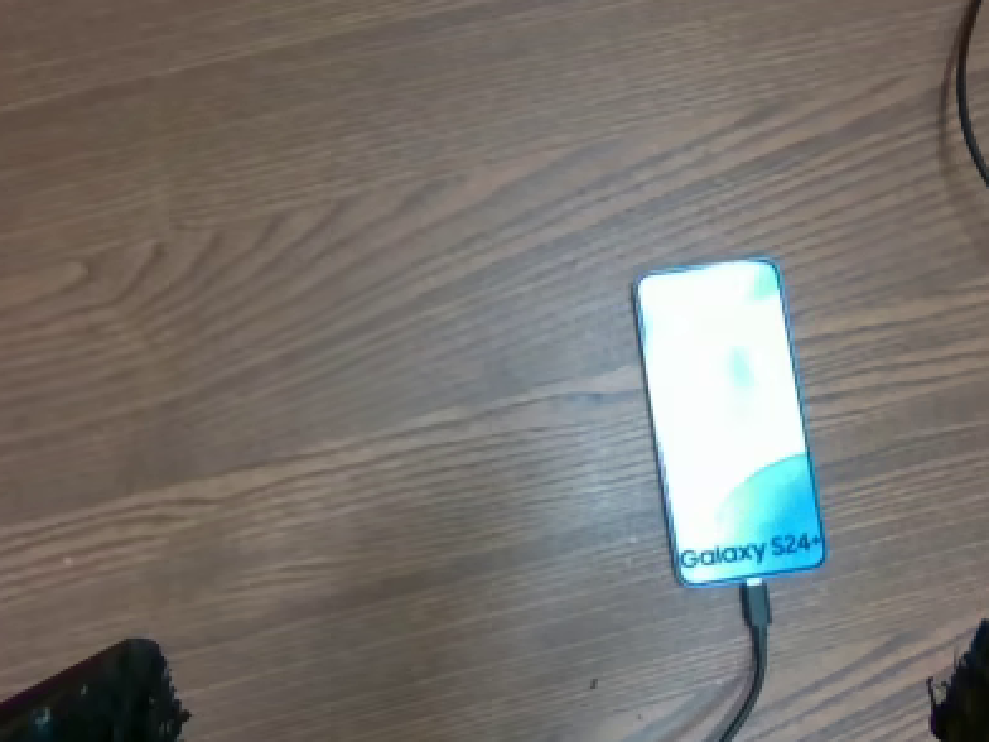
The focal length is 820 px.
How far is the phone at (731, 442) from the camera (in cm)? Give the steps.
True size: about 15.7 cm
Opposite edges: (703, 266), (753, 577)
Size in the image = sqrt((753 - 703)^2 + (577 - 266)^2) = 315 px
Depth = focal length * true size / size in the image = 820 * 15.7 / 315 = 40.9 cm
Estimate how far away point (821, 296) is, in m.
0.427
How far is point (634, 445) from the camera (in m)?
0.412
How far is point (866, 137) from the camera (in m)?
0.440
